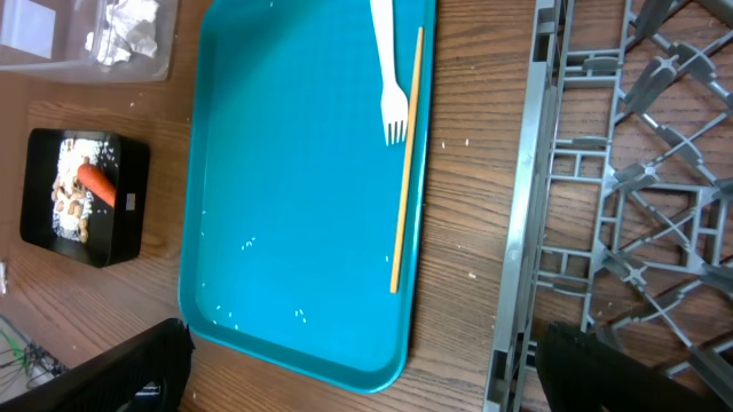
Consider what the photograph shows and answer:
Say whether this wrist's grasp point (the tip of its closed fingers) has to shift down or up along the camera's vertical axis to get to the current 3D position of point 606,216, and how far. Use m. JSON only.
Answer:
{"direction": "up", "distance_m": 0.026}

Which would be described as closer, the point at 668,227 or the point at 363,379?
the point at 668,227

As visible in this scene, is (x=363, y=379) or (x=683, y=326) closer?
(x=683, y=326)

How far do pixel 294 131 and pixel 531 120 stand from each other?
0.261m

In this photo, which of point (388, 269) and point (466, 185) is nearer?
point (466, 185)

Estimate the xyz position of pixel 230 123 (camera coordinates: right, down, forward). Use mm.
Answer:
(-159, -98, 445)

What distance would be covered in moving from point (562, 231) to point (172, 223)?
0.459 m

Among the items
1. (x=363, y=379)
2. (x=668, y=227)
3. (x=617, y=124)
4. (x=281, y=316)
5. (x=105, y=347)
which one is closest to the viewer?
(x=668, y=227)

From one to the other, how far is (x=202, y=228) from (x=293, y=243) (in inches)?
5.67

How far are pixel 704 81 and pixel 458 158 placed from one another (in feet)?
0.534

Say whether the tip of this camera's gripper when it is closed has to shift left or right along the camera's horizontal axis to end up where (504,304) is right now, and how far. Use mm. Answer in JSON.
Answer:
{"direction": "right", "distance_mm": 78}

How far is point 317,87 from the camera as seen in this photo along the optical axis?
1.272ft

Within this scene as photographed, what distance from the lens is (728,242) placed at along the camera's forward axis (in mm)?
228

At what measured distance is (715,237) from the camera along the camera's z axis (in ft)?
0.742

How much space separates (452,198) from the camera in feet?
1.050

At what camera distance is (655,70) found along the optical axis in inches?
8.03

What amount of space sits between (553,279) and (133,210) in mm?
514

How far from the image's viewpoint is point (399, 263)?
33.2 centimetres

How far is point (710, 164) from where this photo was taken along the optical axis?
24.0cm

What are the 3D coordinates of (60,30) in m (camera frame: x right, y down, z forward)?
(-0.526, -0.302, 0.638)

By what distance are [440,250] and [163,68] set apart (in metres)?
0.444

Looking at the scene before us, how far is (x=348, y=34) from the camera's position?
0.372m

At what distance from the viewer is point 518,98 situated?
0.977 feet

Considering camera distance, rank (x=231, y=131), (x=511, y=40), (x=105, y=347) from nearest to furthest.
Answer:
(x=511, y=40), (x=231, y=131), (x=105, y=347)

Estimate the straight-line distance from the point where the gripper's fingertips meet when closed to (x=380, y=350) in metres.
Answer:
0.267

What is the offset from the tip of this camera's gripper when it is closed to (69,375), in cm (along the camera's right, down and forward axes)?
(-5.1, -0.5, -3.1)

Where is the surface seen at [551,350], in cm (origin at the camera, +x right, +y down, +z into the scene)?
(4.6, 3.6, 9.0)
